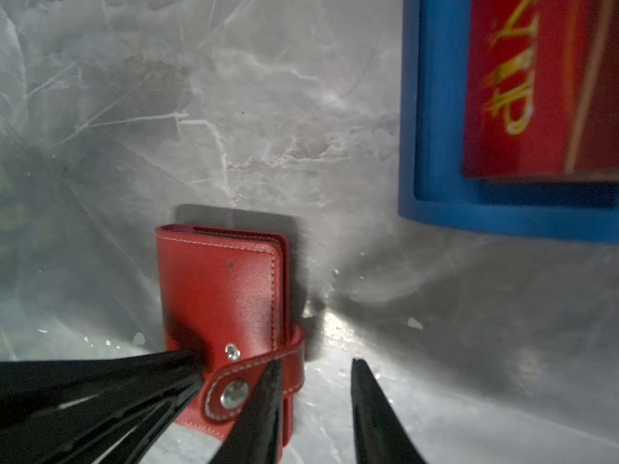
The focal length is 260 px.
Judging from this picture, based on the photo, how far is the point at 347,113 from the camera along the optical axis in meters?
0.105

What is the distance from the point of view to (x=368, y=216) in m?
0.108

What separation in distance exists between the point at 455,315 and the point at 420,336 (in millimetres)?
16

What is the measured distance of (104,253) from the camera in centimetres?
18.3

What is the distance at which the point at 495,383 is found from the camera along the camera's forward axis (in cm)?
9.8

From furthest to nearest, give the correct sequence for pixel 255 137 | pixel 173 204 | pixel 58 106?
pixel 58 106
pixel 173 204
pixel 255 137

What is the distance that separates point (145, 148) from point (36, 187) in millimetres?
127

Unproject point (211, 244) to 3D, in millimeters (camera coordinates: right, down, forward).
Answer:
(-45, 5, 122)

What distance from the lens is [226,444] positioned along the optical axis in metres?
0.062

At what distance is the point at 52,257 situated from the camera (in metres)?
0.210

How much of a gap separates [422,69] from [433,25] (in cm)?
1.1

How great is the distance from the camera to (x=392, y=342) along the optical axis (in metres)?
0.112

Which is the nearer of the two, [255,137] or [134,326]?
[255,137]

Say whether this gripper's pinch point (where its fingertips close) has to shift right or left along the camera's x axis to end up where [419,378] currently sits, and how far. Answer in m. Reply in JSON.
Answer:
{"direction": "right", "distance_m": 0.045}

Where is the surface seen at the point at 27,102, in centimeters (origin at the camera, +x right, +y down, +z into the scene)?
(-20.7, -9.0, 19.3)

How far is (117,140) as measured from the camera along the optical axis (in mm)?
161

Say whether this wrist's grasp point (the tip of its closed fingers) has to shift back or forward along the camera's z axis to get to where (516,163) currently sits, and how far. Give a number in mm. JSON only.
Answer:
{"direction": "back", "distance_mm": 35}

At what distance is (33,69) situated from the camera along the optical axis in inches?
7.25

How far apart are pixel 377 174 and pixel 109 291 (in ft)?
0.646

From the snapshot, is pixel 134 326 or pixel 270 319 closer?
pixel 270 319

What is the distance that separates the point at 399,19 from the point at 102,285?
0.232 metres

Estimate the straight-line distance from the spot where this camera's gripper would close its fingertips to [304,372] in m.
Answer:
0.040

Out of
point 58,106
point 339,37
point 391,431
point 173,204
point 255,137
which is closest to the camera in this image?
point 391,431

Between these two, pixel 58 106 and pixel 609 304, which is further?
pixel 58 106

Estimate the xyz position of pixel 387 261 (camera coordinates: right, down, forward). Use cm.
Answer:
(3.2, 1.1, 10.7)

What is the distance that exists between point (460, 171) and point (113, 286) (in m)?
0.216

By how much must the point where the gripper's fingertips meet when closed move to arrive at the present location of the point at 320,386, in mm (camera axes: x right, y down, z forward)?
(5, 23, 33)
